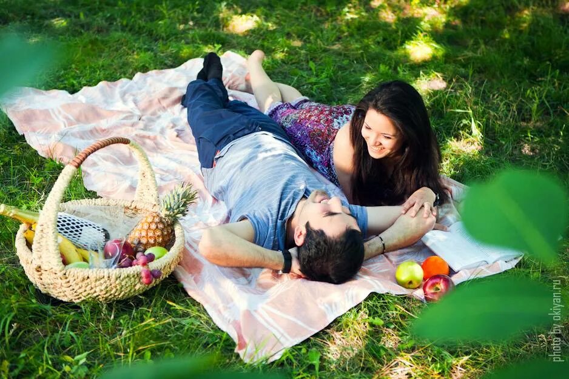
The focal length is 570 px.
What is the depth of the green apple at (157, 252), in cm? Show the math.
Edge pixels: (145, 254), (167, 249)
True size ≈ 10.4 cm
Size in the image = √((167 - 145)² + (254 - 249)²) = 23 px
Distance = focal length · true size / size in the image = 570 · 10.4 / 23 = 257.7 cm
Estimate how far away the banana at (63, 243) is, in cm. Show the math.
Edge pixels: (28, 229), (86, 262)
True size ≈ 29.0 cm
Size in the image = √((86 - 28)² + (262 - 229)²) = 67 px
Distance = focal length · true size / size in the image = 570 · 29.0 / 67 = 246.7 cm
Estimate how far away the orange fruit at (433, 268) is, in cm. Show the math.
Edge pixels: (422, 269), (447, 264)
True size ≈ 13.2 cm
Size in the image = √((447 - 422)² + (269 - 264)²) = 25 px
Distance = focal length · true size / size in the image = 570 · 13.2 / 25 = 301.0 cm
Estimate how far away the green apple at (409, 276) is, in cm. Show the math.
Edge pixels: (409, 260), (409, 288)
True size ≈ 14.1 cm
Size in the image = 288 - 260 = 28 px
Distance = focal length · true size / size in the image = 570 · 14.1 / 28 = 287.0 cm
